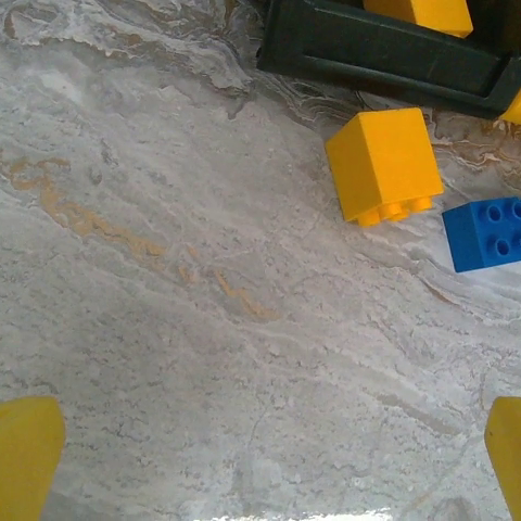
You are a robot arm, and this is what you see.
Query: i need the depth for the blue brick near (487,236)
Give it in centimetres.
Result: 19.8
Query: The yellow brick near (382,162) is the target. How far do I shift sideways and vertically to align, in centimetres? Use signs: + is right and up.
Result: 4.3, 3.4
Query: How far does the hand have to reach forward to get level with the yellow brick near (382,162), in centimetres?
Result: 10.2
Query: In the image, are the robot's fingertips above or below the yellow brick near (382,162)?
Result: below
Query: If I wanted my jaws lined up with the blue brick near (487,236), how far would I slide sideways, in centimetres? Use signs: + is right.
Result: 10.0
